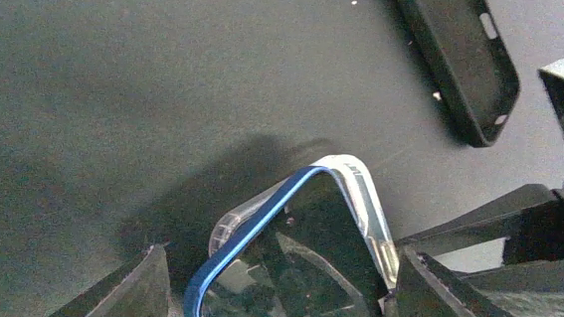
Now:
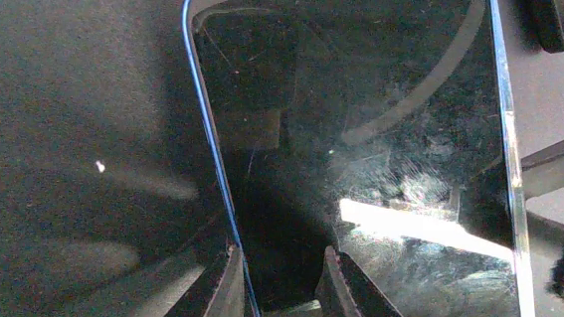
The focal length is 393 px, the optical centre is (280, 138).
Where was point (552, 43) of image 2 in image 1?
[474, 141]
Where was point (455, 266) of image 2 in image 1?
out of view
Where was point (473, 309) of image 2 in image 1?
out of view
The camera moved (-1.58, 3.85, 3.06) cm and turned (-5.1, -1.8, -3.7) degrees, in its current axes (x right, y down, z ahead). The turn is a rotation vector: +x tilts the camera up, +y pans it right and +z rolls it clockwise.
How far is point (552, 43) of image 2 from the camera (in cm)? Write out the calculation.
Same point in image 1: (474, 141)
Lens distortion: small
With the camera's turn undone = (474, 141) rotated by (5.1, 1.8, 3.7) degrees = (491, 119)
Disparity in y = 119 - 43 = 76 px
Pixels from centre = 119 - 138 = -19 px
Depth = (focal length * move down - pixels from centre * move ahead) / disparity = (393 * 3.85 - (-19) * 3.06) / 76 = (1513.05 - (-58.14)) / 76 = 1571.19 / 76 = 20.7 cm
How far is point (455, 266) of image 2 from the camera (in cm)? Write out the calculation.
Same point in image 1: out of view, so can't triangulate
Estimated depth ≈ 10.0 cm
